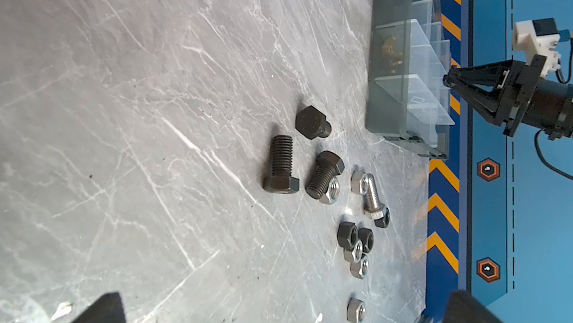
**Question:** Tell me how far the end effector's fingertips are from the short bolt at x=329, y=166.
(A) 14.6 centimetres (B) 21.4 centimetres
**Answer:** (B) 21.4 centimetres

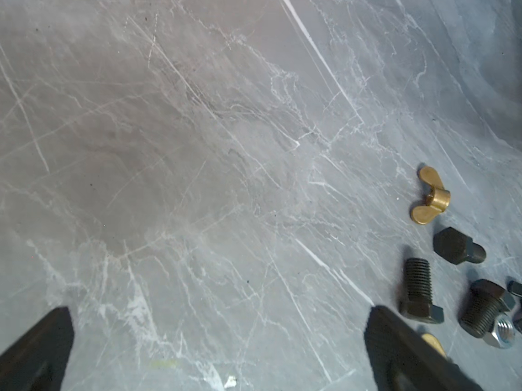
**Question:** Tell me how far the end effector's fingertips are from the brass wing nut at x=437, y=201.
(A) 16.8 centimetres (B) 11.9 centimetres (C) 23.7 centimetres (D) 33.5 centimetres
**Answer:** (C) 23.7 centimetres

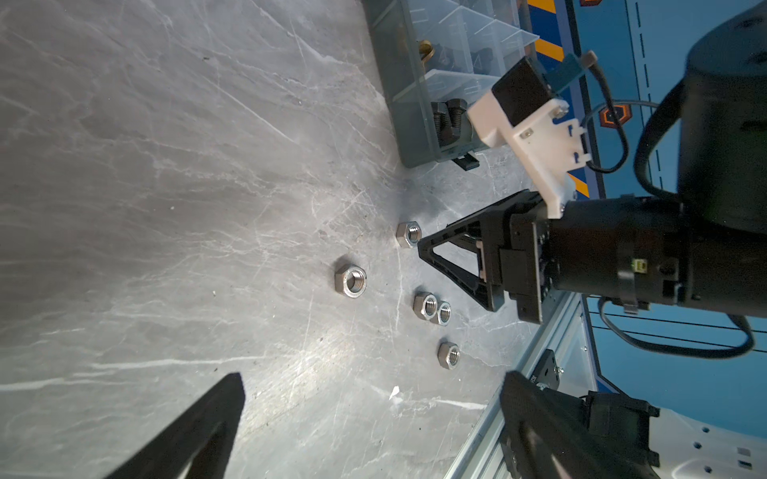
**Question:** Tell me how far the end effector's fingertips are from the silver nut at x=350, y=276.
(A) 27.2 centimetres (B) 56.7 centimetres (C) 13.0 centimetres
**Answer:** (C) 13.0 centimetres

